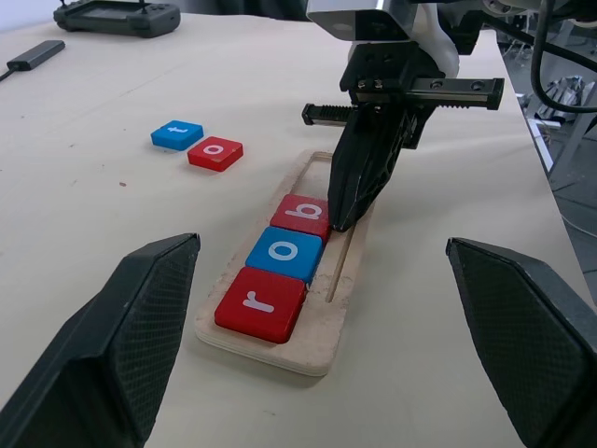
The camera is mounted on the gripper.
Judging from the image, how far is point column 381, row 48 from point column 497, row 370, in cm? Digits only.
17.0
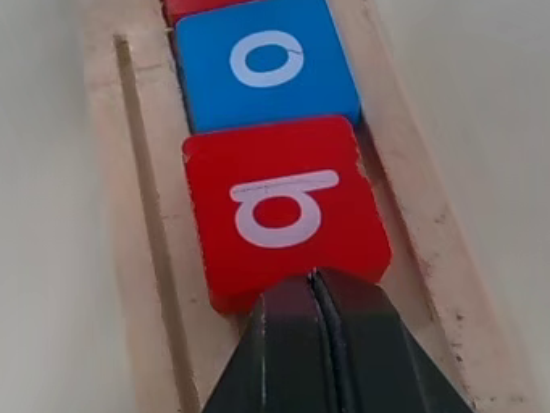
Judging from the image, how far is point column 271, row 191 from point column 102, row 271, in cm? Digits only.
4.0
